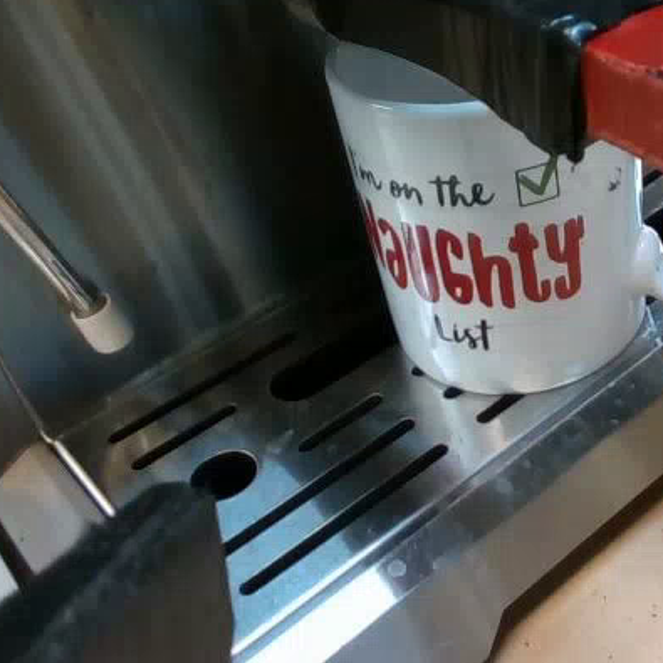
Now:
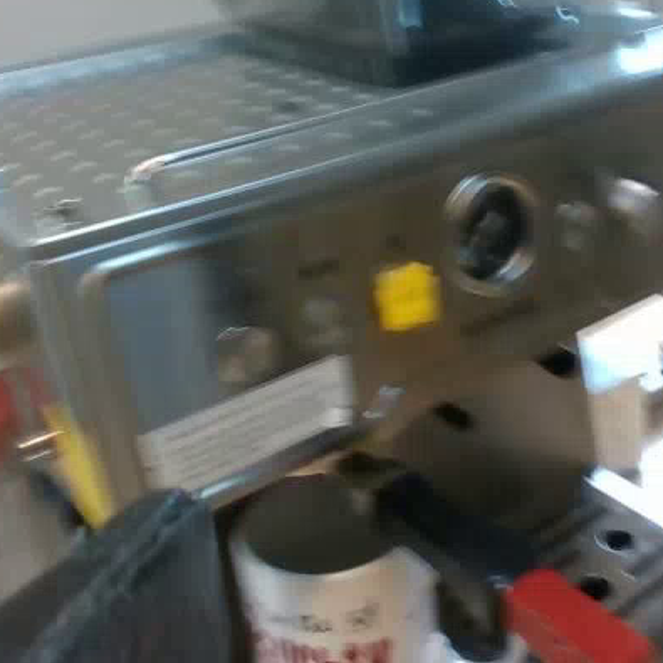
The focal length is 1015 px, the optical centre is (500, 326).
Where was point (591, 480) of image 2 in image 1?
out of view
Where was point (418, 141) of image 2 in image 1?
out of view
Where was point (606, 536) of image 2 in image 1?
out of view
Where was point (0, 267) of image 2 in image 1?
out of view
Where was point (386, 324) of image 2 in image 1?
out of view
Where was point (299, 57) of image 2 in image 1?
out of view
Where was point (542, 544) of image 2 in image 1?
hidden
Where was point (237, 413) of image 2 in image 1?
out of view
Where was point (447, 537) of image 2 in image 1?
out of view
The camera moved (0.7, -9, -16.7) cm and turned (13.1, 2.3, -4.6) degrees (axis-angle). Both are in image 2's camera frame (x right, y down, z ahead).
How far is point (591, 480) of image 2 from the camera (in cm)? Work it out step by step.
Match in image 1: out of view, so can't triangulate
Depth ≈ 61.6 cm
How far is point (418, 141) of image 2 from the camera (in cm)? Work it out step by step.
Match in image 1: out of view, so can't triangulate
Depth ≈ 33.7 cm
